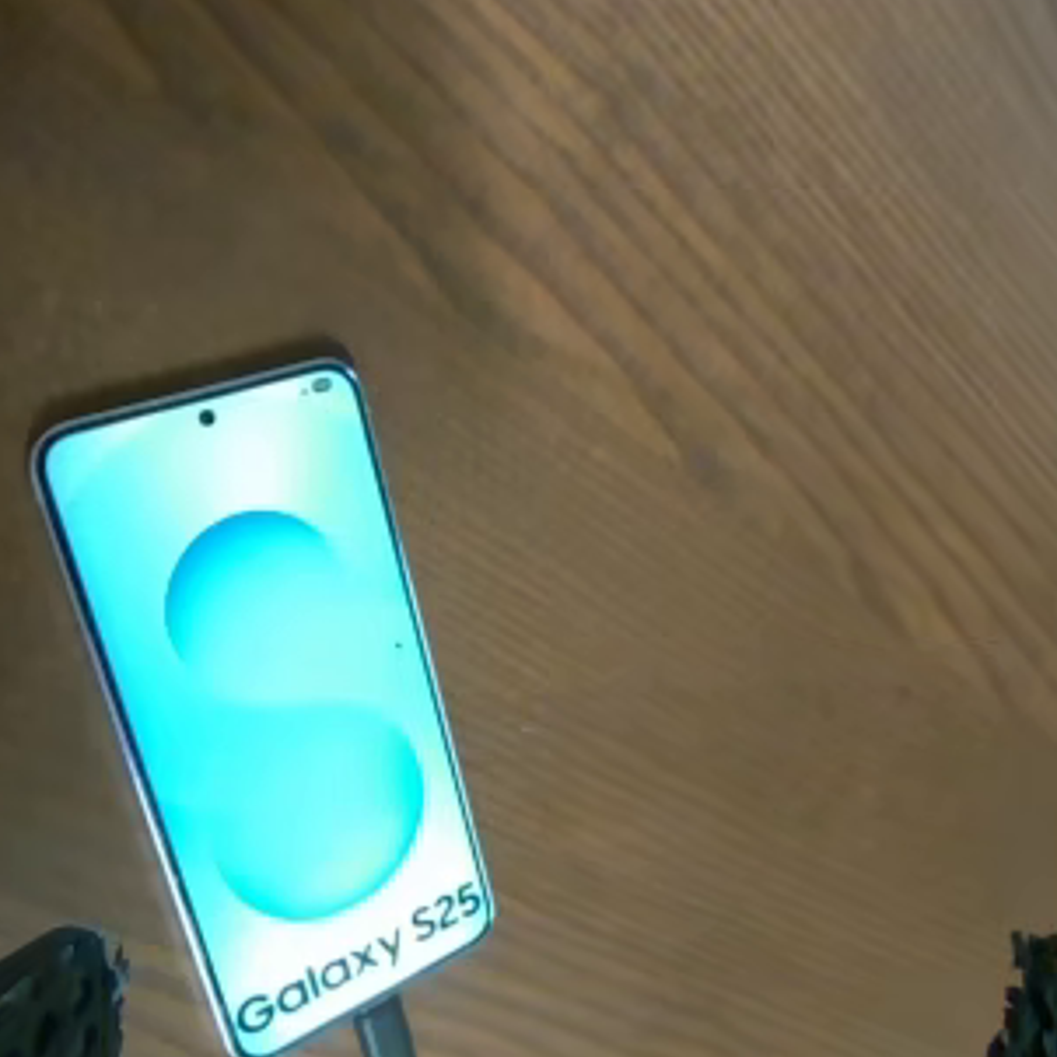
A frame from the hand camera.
The real-world width of the phone is close to 6.8 centimeters.
The true length of the phone, not its pixel size, is 14.3 centimeters.
